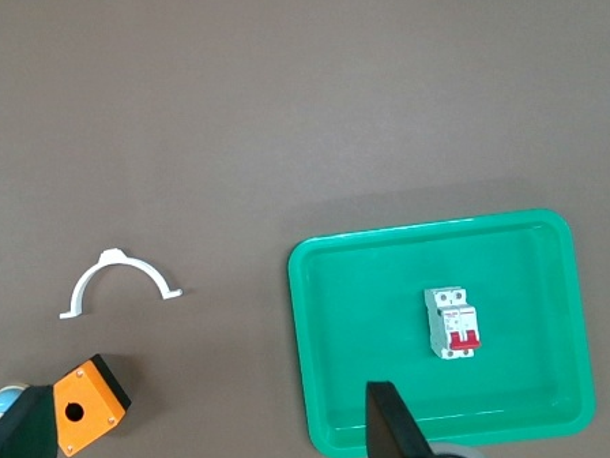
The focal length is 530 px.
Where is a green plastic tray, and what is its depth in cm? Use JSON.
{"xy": [358, 284], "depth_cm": 64.4}
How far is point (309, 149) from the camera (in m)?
0.652
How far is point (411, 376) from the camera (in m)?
0.639
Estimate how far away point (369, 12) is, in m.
0.652
